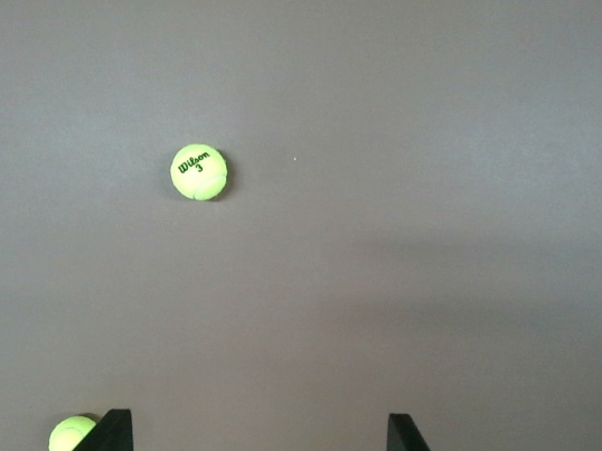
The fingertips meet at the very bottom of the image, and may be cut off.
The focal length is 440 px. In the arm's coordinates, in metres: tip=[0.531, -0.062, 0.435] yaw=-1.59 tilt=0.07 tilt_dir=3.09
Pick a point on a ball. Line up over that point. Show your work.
Ball: at (198, 170)
Spot straight below the gripper: (281, 269)
Error right in the picture: about -0.095 m
Error up in the picture: about 0.130 m
Picture right, in the arm's axes = (cos(yaw), sin(yaw)) = (cos(-1.59), sin(-1.59)) = (-0.019, -1.000)
Picture up, in the arm's axes = (-sin(yaw), cos(yaw)) = (1.000, -0.019)
Move = error right * picture right + error up * picture up = -0.095 * (-0.019, -1.000) + 0.130 * (1.000, -0.019) = (0.132, 0.093) m
Goal = tip + move = (0.531, -0.062) + (0.132, 0.093) = (0.663, 0.031) m
Distance to move = sqrt(0.132^2 + 0.093^2) = 0.161 m
Lined up to begin with (within 0.02 m)? 0.161 >= 0.02, so no
